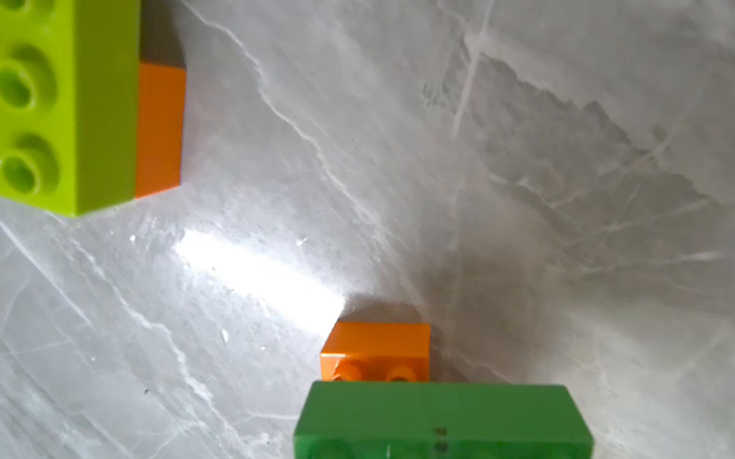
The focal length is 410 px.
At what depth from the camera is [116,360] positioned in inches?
6.22

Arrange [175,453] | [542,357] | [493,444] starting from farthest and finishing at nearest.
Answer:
[175,453] → [542,357] → [493,444]

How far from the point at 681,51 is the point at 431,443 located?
11.0 cm

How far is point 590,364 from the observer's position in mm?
127

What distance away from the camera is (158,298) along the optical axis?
0.15m

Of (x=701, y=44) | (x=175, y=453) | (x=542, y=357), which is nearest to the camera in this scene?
(x=701, y=44)

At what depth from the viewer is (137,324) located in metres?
0.15

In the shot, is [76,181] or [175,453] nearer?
[76,181]

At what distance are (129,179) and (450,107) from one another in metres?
0.09

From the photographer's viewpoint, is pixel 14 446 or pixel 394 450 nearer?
pixel 394 450

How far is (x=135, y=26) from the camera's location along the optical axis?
0.10m

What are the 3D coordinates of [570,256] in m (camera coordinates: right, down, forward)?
(0.062, 0.008, 0.120)

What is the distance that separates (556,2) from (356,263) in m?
0.09

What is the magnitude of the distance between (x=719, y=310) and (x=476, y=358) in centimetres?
7.7

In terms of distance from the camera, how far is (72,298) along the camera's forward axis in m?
0.15

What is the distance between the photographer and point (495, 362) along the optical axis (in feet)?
0.43

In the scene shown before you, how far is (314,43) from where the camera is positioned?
0.390 feet

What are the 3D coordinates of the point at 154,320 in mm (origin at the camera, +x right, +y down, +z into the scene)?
(-72, 30, 151)

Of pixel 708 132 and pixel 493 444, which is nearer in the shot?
pixel 493 444

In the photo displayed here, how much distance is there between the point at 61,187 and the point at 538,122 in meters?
0.12

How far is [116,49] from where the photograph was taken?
10.0 centimetres

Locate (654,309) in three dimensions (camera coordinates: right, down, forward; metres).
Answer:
(0.090, 0.023, 0.119)

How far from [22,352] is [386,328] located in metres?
0.14
